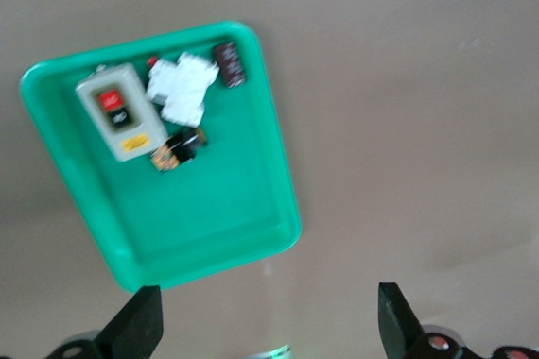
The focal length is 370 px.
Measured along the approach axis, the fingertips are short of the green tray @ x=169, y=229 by 14 in.
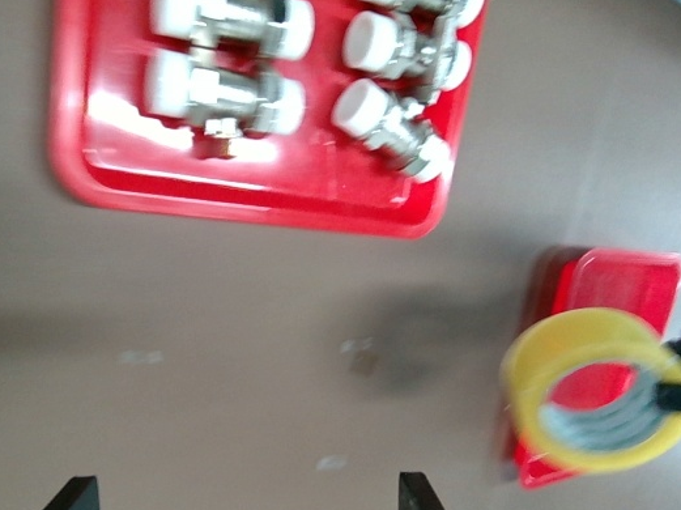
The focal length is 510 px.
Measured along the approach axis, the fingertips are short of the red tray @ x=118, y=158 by 8 in.
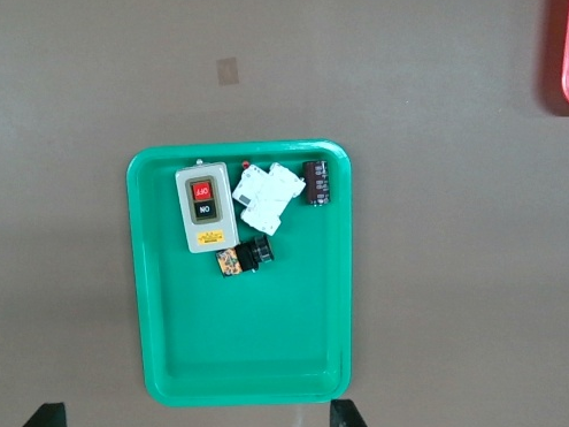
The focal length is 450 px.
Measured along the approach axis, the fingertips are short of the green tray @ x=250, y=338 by 16 in.
